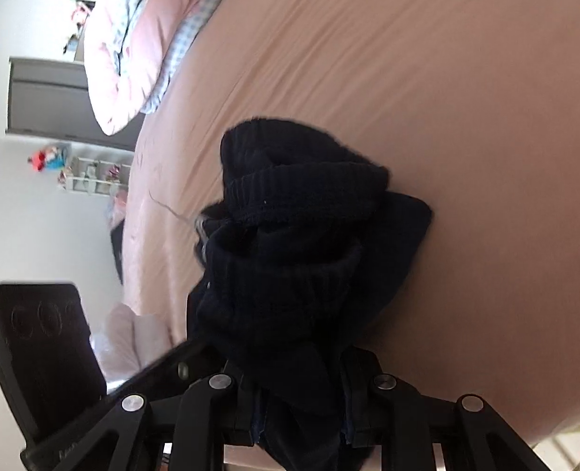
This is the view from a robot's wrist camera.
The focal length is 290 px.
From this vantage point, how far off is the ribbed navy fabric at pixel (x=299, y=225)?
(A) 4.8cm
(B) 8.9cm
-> (B)
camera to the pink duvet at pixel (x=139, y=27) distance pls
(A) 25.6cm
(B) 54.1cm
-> (B)
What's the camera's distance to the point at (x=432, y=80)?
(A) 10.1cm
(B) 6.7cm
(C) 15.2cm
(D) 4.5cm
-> (A)
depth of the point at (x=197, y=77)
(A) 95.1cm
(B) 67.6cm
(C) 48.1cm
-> (C)
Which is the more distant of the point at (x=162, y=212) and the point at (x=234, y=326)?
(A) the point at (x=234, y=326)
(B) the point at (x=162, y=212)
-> (B)
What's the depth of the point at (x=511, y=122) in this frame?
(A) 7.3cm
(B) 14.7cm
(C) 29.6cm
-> (A)
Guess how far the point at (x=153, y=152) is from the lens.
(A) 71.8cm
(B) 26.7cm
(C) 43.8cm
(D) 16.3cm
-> (A)
